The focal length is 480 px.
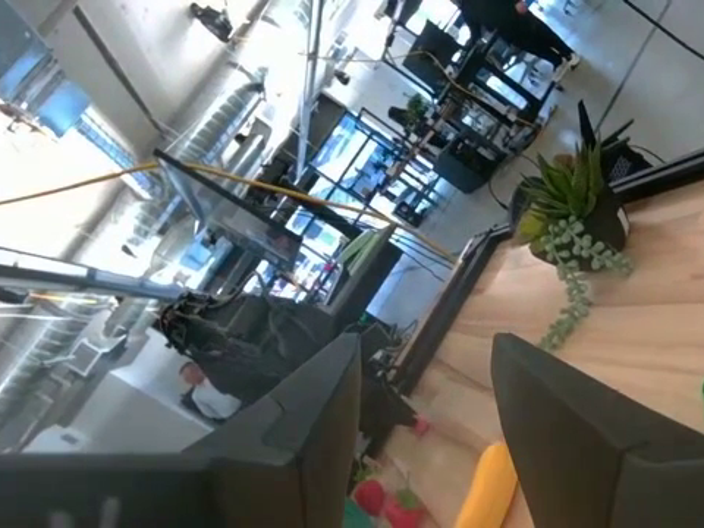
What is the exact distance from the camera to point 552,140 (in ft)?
11.757

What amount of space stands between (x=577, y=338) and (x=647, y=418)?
1.344 ft

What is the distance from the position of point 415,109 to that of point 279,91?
131.7cm

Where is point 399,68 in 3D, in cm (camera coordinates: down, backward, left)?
(-179.1, -432.4, -44.6)

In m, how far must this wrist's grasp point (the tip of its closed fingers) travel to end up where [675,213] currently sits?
0.409

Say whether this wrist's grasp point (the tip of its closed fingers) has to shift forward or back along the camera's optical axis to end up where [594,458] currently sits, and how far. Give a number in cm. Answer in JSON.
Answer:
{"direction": "back", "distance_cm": 4.5}

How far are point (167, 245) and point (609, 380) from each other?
4.593m

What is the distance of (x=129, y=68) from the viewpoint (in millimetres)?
3613

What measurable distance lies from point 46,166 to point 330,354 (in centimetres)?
377.9

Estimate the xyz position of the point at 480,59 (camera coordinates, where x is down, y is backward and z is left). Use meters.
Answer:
(-1.729, -3.936, -1.091)

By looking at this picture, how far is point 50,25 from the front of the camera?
2.777 metres

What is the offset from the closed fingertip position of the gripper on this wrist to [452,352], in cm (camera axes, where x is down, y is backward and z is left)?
(11.3, -58.9, -13.2)

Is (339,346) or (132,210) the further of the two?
(132,210)

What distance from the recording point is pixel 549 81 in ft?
12.999

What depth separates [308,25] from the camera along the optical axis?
4.412 metres

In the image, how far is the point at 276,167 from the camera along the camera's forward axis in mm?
4747

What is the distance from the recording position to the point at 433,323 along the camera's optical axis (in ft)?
2.684

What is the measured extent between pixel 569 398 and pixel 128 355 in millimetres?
4988

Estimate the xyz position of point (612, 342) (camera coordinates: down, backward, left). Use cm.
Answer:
(6.6, -38.2, -21.9)

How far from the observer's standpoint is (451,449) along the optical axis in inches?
20.77

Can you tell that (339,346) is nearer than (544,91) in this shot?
Yes

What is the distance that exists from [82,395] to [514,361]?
16.635 feet

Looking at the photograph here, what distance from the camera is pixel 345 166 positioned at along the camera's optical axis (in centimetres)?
474.0

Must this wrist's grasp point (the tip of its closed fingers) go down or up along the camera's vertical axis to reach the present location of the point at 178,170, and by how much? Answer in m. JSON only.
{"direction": "up", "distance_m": 0.222}

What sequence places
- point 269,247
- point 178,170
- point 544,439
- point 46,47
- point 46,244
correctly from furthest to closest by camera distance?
point 46,244, point 46,47, point 269,247, point 178,170, point 544,439

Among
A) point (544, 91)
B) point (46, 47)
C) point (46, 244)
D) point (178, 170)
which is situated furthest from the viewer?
point (544, 91)

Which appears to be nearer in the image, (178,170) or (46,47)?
(178,170)
